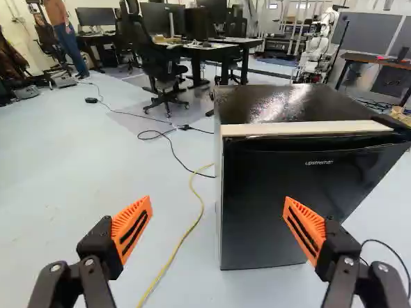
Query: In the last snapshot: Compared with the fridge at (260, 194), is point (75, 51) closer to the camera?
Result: Nope
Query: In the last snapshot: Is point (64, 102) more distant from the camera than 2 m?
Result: Yep
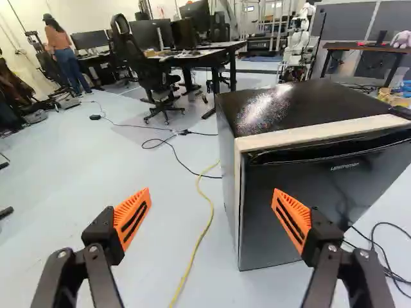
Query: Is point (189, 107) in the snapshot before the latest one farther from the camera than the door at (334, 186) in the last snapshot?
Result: Yep
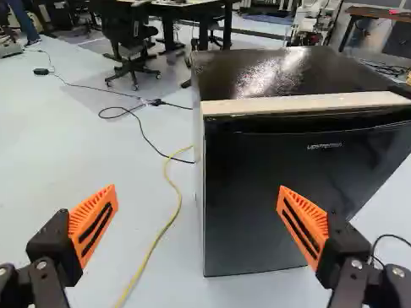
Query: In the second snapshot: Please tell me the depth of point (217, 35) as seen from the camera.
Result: 2.29 m
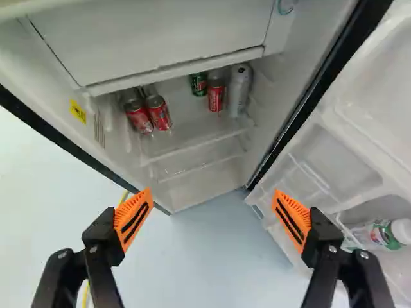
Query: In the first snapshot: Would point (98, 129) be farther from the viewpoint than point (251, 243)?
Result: Yep
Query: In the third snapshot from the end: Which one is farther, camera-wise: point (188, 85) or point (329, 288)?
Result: Point (188, 85)
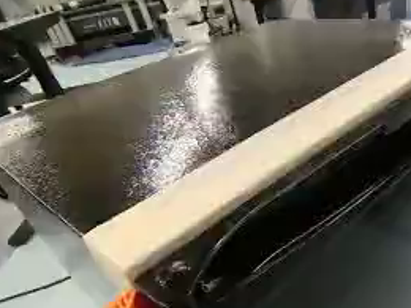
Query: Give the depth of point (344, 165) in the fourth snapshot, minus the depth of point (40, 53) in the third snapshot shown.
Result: -3.04 m
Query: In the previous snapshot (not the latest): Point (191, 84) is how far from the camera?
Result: 0.54 m
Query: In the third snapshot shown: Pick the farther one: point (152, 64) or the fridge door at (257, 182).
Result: Point (152, 64)
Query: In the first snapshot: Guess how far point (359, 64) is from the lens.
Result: 2.54 m
